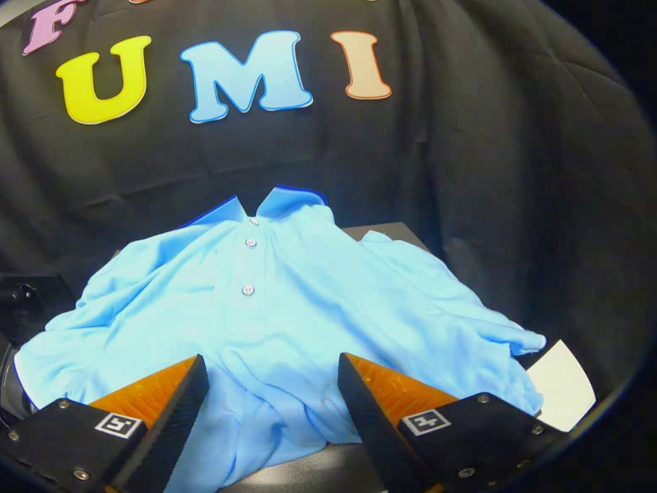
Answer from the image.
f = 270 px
- So how far away from us is pixel (355,121) in this picture?
A. 11 inches
B. 18 inches
C. 51 inches
D. 30 inches
- D
- How far is pixel (465,327) from me, looking through this camera?
A. 12 inches
B. 6 inches
- B
- Which object lies further away from the lens, pixel (397,312) or pixel (474,147)?
A. pixel (397,312)
B. pixel (474,147)
- B
- The light blue polo shirt located at (270,310): how much farther than pixel (377,433)?
A. 4 inches
B. 13 inches
C. 7 inches
- A
- what is distance of pixel (343,106) to the camera
A. 139 inches
B. 29 inches
C. 13 inches
D. 63 inches
- B
- What is the depth value of pixel (252,109)?
A. 26 inches
B. 83 inches
C. 46 inches
D. 147 inches
- A
